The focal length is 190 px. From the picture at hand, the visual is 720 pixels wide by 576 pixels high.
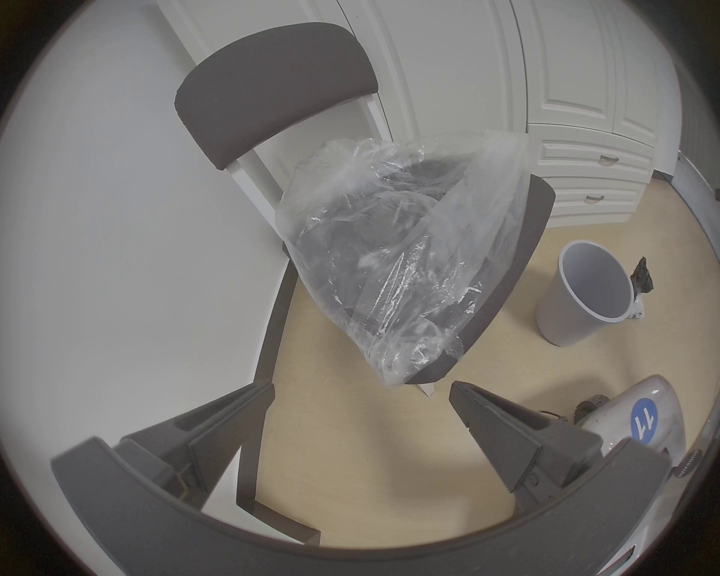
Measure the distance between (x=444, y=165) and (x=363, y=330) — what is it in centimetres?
29.9

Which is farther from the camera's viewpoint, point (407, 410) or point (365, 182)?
point (407, 410)

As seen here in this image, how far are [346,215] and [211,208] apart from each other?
0.645m

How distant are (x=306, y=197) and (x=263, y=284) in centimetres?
64.1

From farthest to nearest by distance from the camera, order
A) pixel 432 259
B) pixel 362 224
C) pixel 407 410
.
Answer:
pixel 407 410 → pixel 362 224 → pixel 432 259

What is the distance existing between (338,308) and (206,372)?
23.77 inches

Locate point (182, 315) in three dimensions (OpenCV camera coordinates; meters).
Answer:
(-0.514, 0.075, 0.436)

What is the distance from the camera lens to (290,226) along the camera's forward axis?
21.4 centimetres

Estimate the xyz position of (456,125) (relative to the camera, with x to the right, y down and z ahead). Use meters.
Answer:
(0.259, -0.439, 0.389)

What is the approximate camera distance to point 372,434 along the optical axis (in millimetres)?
484

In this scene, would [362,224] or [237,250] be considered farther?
[237,250]

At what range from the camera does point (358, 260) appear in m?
0.165

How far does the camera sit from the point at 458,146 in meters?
0.256

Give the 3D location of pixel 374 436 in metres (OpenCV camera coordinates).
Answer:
(0.043, 0.427, 0.479)

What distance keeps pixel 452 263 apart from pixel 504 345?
53.4 centimetres

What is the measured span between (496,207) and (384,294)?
0.445ft

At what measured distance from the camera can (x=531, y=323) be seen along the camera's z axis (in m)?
0.475

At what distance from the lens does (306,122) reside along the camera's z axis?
0.416m

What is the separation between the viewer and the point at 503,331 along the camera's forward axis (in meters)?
0.504

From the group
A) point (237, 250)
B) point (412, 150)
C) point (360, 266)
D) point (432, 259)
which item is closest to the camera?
point (432, 259)

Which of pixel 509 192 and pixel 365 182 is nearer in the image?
pixel 509 192

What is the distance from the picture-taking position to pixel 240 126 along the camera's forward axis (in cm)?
22.5

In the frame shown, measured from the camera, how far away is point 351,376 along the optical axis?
607mm
